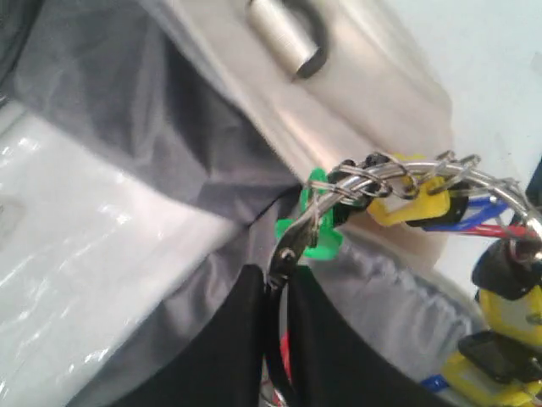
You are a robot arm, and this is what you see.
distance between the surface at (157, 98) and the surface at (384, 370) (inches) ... 8.1
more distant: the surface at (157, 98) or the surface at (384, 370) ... surface at (157, 98)
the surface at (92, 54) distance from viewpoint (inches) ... 9.7
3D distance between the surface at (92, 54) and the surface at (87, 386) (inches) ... 8.1
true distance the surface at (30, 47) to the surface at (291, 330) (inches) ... 9.8
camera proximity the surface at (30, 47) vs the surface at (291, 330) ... surface at (291, 330)
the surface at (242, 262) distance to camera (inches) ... 10.5
